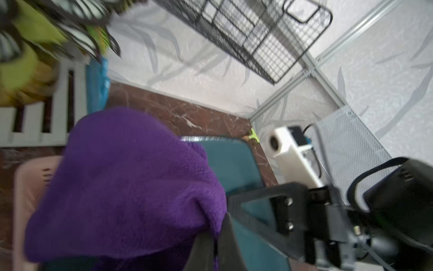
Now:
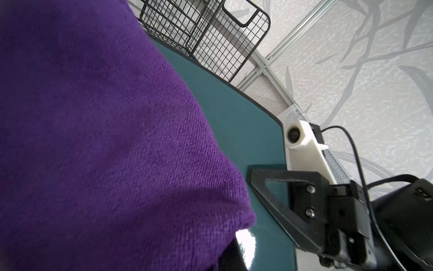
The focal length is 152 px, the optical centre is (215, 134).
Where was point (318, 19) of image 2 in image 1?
[382, 16]
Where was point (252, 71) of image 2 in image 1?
[299, 72]
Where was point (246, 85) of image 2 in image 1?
[292, 86]
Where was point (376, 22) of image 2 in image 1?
out of view
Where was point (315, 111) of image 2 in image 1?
[373, 114]
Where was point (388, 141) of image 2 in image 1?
out of view
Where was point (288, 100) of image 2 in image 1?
[339, 101]
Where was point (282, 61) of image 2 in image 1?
[334, 61]
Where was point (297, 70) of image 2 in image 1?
[352, 71]
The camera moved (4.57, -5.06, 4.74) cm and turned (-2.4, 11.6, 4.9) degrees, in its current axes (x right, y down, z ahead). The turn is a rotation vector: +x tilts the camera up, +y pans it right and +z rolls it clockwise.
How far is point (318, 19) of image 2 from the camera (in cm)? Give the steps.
Match in image 1: (382, 16)
Lens distortion: small, but non-square pixels can throw off triangulation
Depth ≈ 61.1 cm
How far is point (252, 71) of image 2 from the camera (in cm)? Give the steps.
Match in image 1: (299, 72)
Lens distortion: small
Corrected for the turn = (299, 72) rotated by (2.4, -11.6, -4.9) degrees = (258, 65)
Parallax in x = 258 - 252 = 6 px, too small to triangulate
Depth ≈ 73.2 cm
